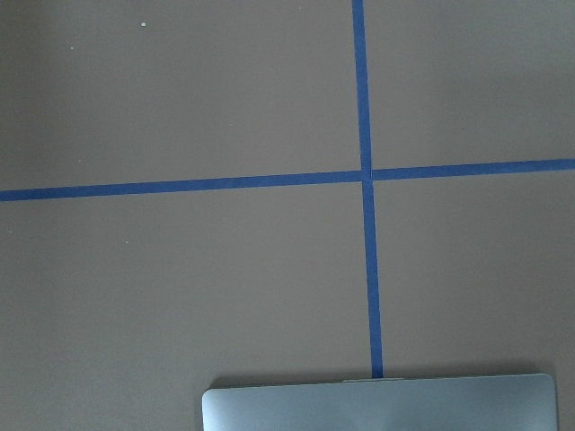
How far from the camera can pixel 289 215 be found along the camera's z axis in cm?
37.0

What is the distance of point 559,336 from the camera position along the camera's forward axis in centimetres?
36.0

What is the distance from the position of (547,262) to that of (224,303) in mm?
284

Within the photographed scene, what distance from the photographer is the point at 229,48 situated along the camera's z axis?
1.218 feet

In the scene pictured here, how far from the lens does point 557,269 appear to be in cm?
36.0

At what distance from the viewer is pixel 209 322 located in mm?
373

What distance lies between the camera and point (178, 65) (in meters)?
0.373

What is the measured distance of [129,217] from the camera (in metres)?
0.376

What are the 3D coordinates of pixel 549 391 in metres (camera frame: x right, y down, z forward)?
(0.222, 0.147, 0.352)

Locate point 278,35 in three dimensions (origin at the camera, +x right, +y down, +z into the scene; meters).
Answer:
(-0.008, -0.161, 0.369)

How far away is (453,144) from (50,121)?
1.181 feet

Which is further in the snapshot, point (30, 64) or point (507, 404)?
point (30, 64)

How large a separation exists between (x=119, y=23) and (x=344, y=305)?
32.3cm

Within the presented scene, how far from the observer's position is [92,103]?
1.237ft

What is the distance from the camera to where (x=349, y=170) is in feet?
1.204

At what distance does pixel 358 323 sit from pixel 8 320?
1.044 feet

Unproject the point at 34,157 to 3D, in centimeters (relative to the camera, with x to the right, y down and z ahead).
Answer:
(-23.1, -5.5, 38.0)

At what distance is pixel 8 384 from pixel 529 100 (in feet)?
1.744

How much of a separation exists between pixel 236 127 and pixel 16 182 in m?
0.208
